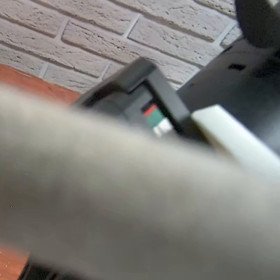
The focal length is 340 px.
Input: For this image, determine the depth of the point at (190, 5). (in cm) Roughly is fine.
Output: Approximately 66 centimeters
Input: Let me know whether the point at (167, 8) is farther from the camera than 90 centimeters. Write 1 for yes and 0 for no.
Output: 0
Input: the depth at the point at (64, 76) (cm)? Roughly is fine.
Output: Approximately 70 centimeters
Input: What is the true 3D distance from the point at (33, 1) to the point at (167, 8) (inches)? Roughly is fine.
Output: Approximately 9 inches
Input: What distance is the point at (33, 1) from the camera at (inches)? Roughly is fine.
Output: Approximately 24 inches
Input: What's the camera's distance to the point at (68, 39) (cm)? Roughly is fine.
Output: Approximately 66 centimeters
